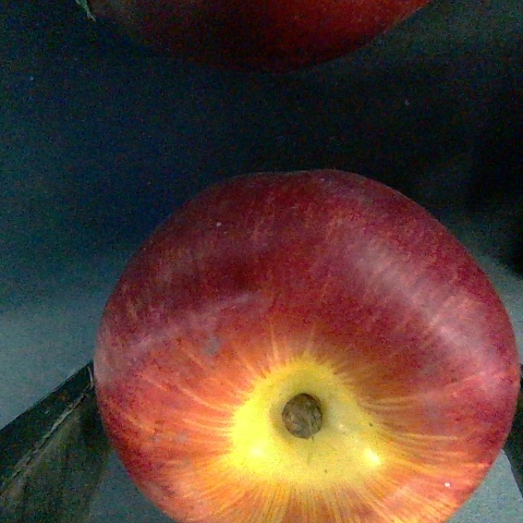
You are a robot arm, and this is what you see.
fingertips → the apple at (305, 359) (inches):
1.4
